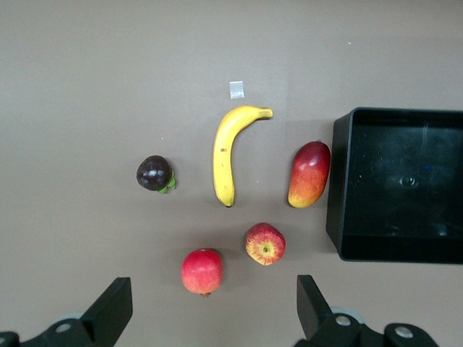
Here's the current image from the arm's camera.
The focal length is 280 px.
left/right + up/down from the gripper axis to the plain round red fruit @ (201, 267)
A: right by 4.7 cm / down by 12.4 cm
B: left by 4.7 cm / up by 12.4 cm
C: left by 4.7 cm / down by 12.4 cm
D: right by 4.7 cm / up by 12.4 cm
C
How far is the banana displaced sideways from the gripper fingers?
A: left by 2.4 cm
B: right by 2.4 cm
B
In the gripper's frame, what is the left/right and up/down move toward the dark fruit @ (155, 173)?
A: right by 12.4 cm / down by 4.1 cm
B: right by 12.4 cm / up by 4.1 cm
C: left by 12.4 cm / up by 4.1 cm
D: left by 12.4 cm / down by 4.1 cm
C
